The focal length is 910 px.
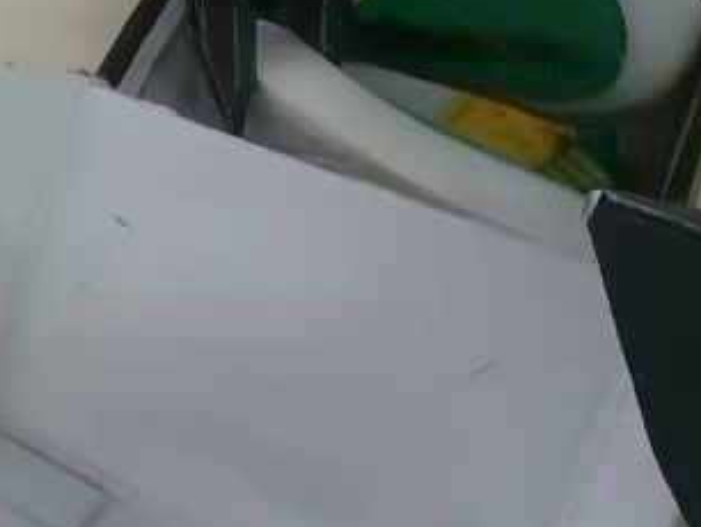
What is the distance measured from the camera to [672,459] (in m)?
0.093

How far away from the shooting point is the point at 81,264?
0.275m

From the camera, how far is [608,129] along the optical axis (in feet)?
0.970

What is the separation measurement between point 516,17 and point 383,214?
0.079m

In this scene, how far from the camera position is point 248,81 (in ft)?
0.893

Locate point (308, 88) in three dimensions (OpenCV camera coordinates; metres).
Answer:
(-0.013, -0.054, 0.274)

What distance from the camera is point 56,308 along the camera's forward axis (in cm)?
27.7

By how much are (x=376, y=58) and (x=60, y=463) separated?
16.7 cm

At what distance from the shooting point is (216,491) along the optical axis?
26.8 cm

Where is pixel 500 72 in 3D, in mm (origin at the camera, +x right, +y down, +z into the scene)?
(47, -62, 295)

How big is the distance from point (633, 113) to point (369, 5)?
89 millimetres

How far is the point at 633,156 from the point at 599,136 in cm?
1.2

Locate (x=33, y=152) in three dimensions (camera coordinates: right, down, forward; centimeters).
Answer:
(-10.0, -3.5, 27.5)

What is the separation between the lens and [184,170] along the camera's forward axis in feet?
0.880

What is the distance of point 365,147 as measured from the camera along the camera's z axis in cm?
27.0

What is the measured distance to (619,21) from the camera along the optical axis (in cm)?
27.9

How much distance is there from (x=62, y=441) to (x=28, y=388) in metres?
0.020
